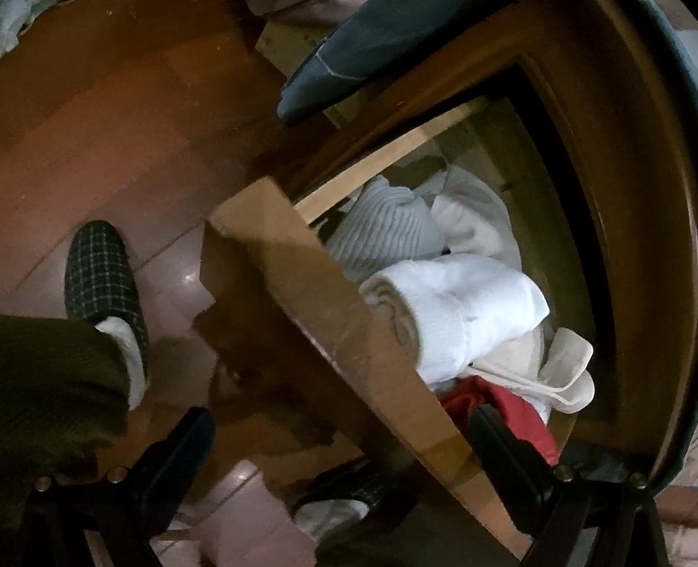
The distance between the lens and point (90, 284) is 26.0cm.
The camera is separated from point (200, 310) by 39.5cm.
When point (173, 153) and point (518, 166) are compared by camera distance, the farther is point (173, 153).
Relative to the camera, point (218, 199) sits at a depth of 41.6cm.
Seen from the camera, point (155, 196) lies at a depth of 36.8cm.
